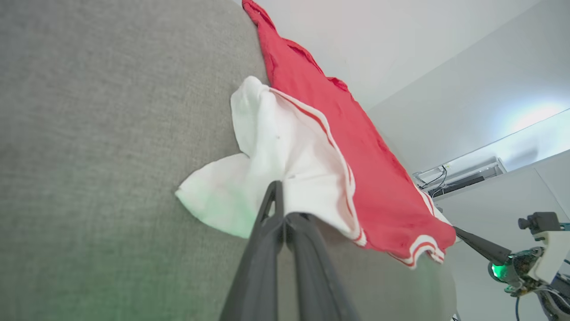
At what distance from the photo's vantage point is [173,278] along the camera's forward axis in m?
0.115

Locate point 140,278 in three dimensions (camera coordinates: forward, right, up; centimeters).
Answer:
(10.6, -7.1, -6.1)

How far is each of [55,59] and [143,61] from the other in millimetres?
49

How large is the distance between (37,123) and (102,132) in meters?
0.027

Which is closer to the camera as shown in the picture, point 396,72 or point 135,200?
point 135,200

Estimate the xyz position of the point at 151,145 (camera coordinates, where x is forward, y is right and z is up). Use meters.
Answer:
(0.134, -0.081, 0.006)

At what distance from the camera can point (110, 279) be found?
99 millimetres

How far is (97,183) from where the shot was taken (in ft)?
0.358

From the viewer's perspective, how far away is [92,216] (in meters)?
0.103

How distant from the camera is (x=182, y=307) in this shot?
4.46 inches

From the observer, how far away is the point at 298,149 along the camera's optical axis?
149 millimetres

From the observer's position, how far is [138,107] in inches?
5.48

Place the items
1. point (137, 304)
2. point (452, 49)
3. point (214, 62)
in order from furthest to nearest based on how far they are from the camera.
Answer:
point (452, 49) > point (214, 62) > point (137, 304)

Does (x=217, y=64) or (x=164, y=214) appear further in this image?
(x=217, y=64)

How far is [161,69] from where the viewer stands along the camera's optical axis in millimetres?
164

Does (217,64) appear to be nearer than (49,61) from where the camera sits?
No

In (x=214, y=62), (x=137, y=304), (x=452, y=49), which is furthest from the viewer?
(x=452, y=49)

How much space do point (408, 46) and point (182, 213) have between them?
2.132ft

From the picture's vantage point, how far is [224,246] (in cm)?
13.8

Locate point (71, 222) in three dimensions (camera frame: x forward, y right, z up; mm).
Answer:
(97, -97, -31)

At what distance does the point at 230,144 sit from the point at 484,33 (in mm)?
756

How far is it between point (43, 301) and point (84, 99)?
100 mm

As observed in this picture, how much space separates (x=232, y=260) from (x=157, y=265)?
43mm
